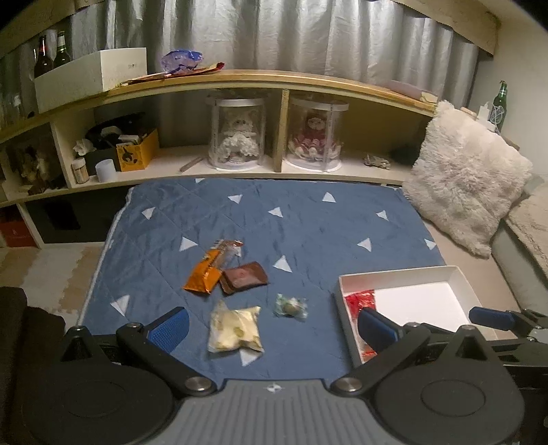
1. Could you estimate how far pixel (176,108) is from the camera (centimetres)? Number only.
78.9
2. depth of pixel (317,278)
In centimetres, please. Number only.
49.9
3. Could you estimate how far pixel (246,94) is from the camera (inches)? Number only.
23.5
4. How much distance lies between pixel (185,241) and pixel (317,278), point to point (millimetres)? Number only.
282
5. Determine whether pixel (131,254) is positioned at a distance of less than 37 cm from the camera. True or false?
false
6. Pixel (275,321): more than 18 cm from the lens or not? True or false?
true
